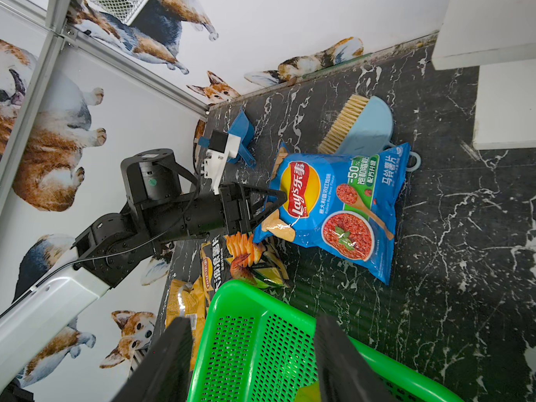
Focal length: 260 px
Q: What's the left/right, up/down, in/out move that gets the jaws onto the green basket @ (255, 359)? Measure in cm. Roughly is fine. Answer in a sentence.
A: I can touch the green basket with my fingertips by moving 0 centimetres to the right, 38 centimetres down and 22 centimetres forward.
